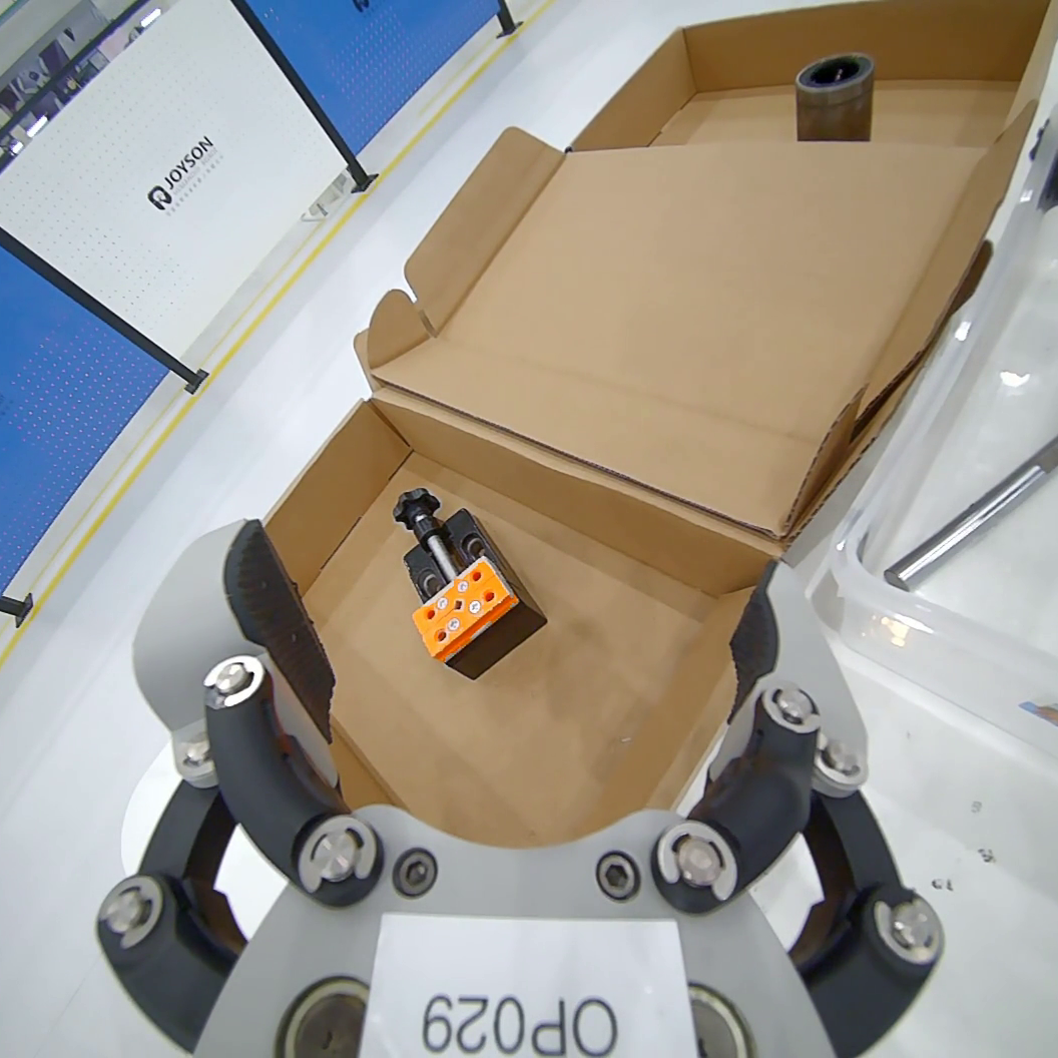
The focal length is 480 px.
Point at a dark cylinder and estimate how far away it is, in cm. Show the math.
Location: (834, 100)
Endpoints: (796, 97), (872, 97)
Size in the image = 872 − 796 = 76 px
Physical size ≈ 5.1 cm
Distance from the camera = focal length × physical size ÷ size in the image = 480 × 5.1 ÷ 76 = 32.2 cm
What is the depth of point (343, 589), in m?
0.372
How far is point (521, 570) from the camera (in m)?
0.316
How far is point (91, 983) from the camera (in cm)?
109.3
